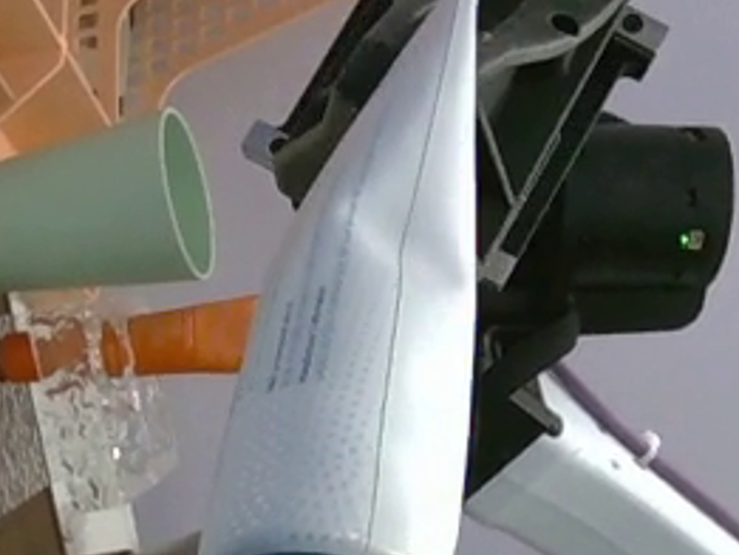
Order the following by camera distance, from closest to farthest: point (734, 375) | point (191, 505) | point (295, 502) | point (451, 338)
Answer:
point (295, 502) < point (451, 338) < point (734, 375) < point (191, 505)

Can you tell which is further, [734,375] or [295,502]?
[734,375]

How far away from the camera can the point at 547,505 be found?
42.7 centimetres

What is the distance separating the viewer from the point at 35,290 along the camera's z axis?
0.583 metres

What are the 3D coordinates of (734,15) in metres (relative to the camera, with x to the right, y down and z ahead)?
(0.265, -0.187, 0.838)

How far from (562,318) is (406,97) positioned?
21.7cm

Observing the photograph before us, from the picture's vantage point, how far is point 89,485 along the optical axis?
0.540 m

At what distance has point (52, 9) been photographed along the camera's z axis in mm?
658

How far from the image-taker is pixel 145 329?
59.6cm

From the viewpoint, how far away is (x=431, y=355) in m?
0.155

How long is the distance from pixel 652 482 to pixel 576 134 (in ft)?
0.611

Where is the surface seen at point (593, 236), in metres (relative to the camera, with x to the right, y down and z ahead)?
(0.075, -0.013, 0.378)

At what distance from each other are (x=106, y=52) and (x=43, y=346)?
0.840 feet

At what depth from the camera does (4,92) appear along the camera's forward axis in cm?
61.2

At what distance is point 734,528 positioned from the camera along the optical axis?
47.3 cm

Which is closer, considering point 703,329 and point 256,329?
point 256,329

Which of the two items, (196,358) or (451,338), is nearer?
(451,338)

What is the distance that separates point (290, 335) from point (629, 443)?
12.73 inches

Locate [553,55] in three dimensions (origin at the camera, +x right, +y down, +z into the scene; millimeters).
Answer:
(47, -56, 297)

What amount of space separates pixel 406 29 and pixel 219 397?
0.675m

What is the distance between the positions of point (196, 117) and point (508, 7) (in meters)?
0.664

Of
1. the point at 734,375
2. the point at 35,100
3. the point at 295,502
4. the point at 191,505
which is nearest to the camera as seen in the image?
the point at 295,502

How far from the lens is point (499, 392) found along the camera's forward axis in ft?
1.308
